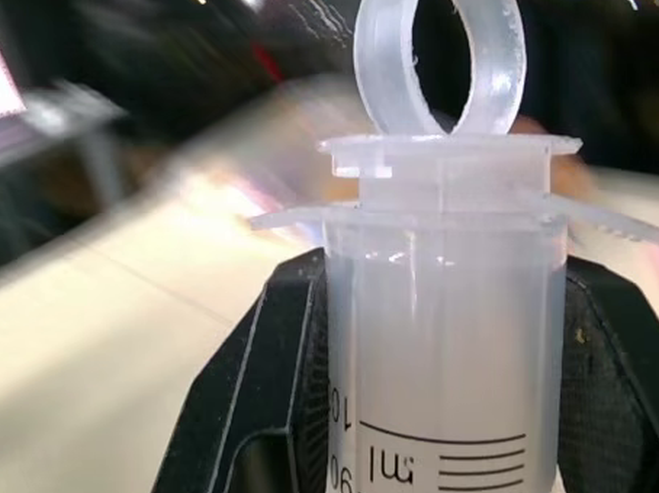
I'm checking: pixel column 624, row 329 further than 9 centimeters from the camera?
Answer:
no
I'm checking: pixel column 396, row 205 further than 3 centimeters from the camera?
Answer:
yes
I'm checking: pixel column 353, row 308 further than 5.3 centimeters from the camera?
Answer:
yes
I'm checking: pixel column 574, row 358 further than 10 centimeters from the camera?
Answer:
no
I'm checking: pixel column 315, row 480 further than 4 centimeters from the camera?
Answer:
yes
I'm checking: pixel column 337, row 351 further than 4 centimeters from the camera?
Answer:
yes
